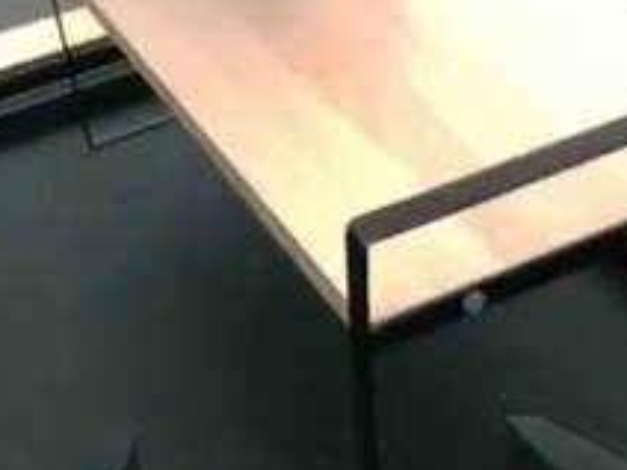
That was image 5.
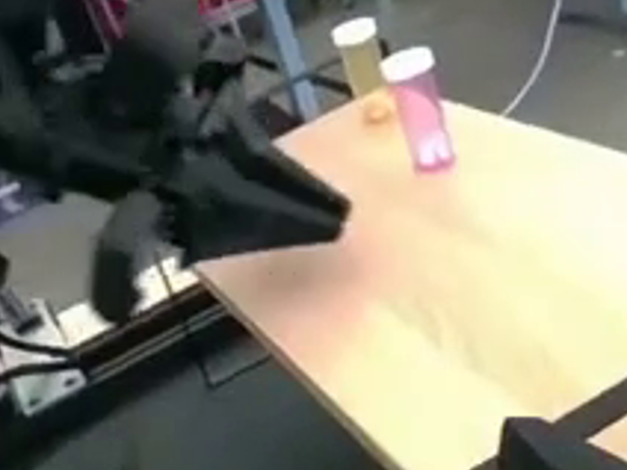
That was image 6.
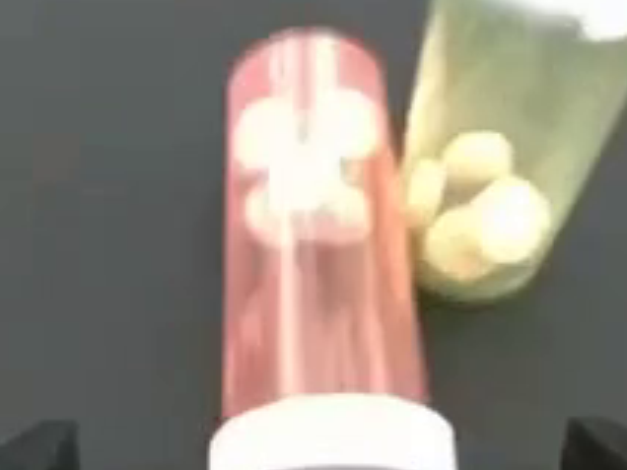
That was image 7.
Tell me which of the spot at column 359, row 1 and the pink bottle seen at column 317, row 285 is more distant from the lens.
the spot at column 359, row 1
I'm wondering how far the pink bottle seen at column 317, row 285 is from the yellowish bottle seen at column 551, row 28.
0.037 meters
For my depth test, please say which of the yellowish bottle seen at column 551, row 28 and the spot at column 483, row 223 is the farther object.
the spot at column 483, row 223
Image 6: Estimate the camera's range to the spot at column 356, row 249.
0.477 meters
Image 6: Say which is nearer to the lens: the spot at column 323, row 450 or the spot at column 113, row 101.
the spot at column 113, row 101
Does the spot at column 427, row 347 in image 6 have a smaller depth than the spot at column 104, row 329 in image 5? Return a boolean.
true
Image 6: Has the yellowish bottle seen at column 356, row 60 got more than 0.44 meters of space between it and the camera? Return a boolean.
true
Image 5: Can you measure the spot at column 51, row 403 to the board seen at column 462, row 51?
0.253 meters
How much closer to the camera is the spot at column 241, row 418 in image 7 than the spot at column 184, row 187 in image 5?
0.499 meters
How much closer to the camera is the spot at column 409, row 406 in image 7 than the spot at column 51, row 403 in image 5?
0.358 meters
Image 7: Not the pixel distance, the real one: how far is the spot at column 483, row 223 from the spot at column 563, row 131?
0.019 meters
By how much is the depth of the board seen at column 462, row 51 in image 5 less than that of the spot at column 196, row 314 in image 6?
0.357 meters
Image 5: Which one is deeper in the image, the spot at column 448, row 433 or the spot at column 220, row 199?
the spot at column 220, row 199
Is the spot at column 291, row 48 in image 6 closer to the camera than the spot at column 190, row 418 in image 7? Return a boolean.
false
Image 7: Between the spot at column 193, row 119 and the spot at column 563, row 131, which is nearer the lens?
the spot at column 563, row 131
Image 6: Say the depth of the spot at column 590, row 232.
0.426 meters
